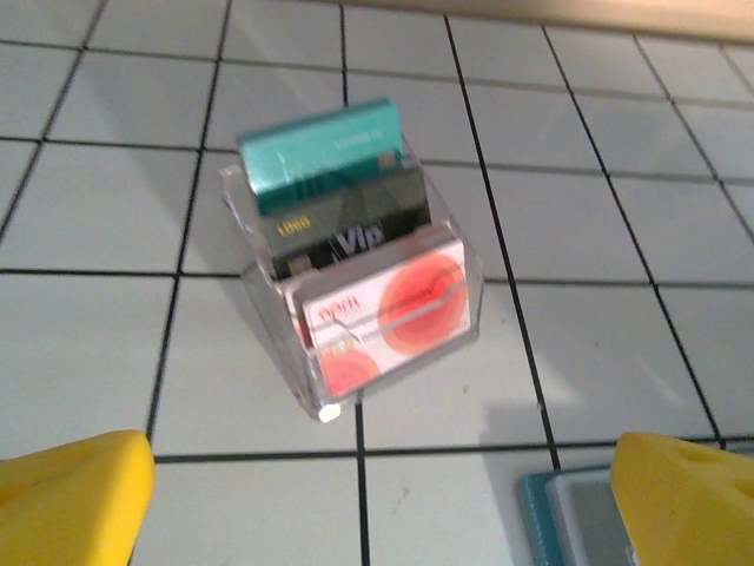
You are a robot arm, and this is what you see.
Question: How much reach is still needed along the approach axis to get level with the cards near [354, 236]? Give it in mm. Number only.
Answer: 153

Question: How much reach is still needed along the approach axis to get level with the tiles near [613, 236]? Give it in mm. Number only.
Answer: 238

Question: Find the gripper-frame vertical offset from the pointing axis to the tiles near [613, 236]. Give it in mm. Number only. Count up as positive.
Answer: -41

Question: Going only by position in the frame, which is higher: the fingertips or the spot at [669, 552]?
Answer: the fingertips

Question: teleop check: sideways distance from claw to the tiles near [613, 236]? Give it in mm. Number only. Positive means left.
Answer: -164

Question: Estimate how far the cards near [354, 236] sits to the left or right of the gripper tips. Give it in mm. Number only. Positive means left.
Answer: 13

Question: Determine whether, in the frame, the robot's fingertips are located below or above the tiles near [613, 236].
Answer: below

